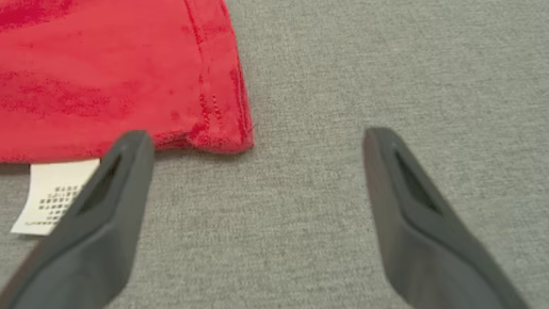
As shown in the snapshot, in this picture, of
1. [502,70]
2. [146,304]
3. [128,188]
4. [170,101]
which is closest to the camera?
[128,188]

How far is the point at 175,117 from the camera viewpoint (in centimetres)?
20.0

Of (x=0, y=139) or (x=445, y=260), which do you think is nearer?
(x=445, y=260)

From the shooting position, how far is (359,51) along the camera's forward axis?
24.6cm

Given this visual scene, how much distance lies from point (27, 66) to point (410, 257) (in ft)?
0.600

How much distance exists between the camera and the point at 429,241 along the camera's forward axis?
3.25 inches

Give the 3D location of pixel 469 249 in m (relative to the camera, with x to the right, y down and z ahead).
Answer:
(0.028, 0.014, 0.080)

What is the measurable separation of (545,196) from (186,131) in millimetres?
128

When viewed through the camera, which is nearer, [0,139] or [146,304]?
[146,304]

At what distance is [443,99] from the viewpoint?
224 mm

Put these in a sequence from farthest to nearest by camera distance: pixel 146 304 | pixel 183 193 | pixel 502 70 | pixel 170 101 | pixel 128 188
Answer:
pixel 502 70, pixel 170 101, pixel 183 193, pixel 146 304, pixel 128 188

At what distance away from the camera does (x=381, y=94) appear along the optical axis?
22.6 centimetres

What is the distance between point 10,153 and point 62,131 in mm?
20

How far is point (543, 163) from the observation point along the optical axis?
0.658 feet

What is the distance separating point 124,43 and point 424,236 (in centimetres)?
19.6

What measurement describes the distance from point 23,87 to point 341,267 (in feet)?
0.463

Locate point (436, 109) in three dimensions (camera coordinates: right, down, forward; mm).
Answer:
(66, -19, 220)

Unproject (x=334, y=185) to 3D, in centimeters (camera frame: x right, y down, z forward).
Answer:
(2.1, 1.1, 19.2)

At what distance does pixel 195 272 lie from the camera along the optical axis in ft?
0.555

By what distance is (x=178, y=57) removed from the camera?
0.780ft

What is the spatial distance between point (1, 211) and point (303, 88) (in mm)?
128

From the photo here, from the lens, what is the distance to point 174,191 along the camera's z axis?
0.622ft
